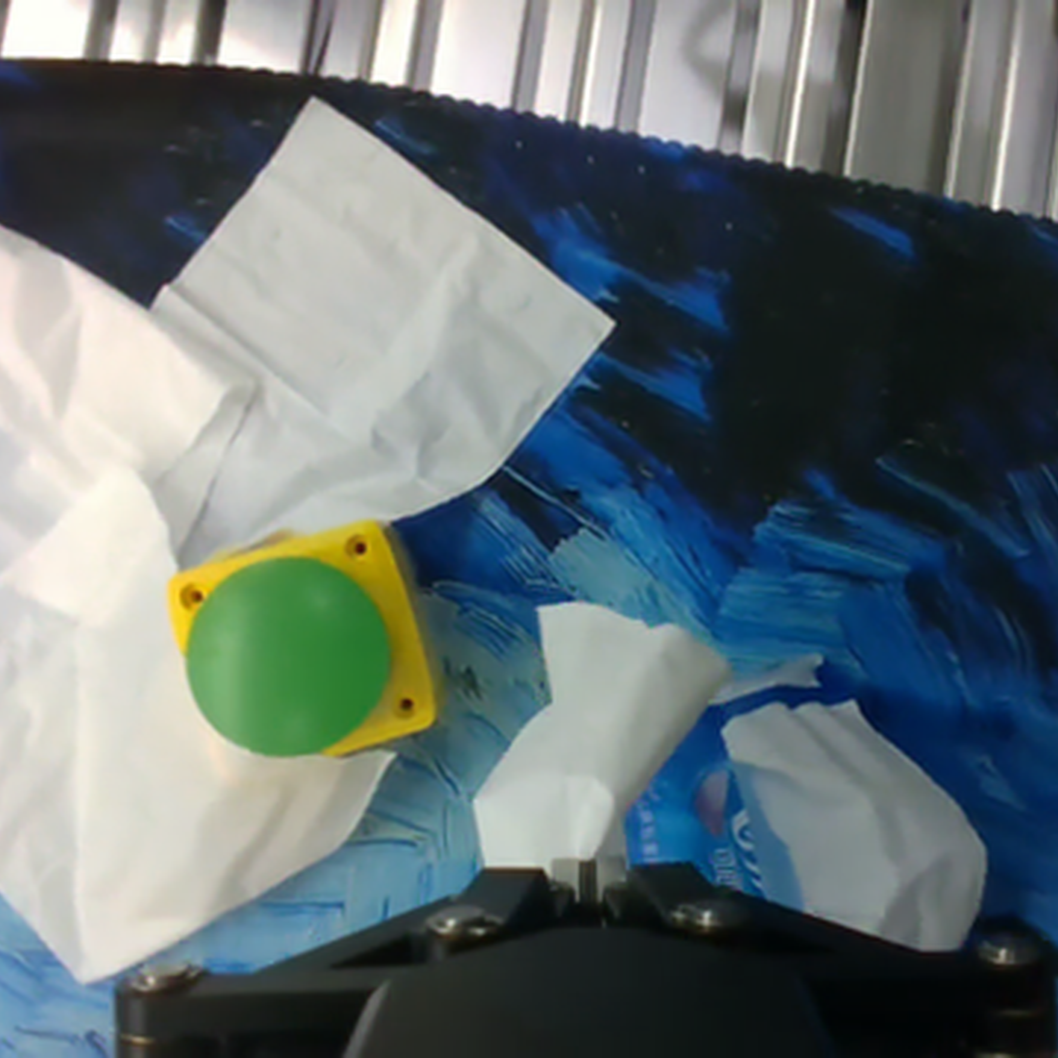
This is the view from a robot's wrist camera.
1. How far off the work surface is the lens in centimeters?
48 cm.
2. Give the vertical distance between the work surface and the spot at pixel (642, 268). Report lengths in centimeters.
0 cm.
